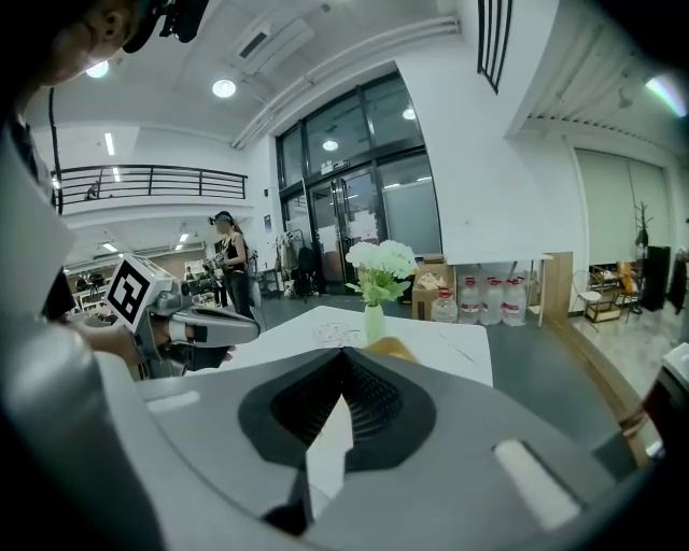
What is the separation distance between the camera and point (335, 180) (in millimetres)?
3154

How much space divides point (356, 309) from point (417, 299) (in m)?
1.211

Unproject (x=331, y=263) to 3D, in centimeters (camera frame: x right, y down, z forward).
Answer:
(-30.2, -12.0, 359.5)

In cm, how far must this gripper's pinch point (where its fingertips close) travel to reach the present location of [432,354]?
36.1

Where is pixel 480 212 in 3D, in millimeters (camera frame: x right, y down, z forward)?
(1874, -772, 1794)

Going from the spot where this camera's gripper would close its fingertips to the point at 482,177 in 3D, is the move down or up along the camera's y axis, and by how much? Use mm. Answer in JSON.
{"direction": "up", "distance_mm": 1321}

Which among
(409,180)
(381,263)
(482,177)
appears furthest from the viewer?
(409,180)

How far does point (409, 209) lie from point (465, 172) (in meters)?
1.063

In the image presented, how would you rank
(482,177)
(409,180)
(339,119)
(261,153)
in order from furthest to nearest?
(261,153) > (339,119) > (409,180) > (482,177)

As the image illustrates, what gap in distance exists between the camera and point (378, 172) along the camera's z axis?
106.25 inches

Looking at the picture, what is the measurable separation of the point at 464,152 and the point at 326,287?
12.014 feet

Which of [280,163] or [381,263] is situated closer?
[381,263]

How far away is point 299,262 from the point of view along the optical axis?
3.315m

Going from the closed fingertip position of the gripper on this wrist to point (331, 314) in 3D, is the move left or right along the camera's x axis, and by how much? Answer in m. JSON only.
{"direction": "left", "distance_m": 0.052}

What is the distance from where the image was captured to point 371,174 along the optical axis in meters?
2.766

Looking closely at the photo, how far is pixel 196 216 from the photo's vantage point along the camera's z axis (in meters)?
3.087

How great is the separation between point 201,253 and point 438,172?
264.94 inches

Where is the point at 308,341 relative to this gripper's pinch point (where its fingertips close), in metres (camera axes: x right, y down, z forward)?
(-0.110, 0.184, 0.388)

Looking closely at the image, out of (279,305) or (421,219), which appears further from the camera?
(279,305)

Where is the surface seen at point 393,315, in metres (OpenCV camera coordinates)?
(0.704, 0.684, 2.244)

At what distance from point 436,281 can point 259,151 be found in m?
5.303

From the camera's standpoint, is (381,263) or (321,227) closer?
(381,263)

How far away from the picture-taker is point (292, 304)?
11.043 ft

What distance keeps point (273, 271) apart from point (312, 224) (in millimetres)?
1609

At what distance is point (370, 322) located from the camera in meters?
0.391

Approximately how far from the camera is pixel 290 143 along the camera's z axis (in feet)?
12.069

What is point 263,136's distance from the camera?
357.8 cm
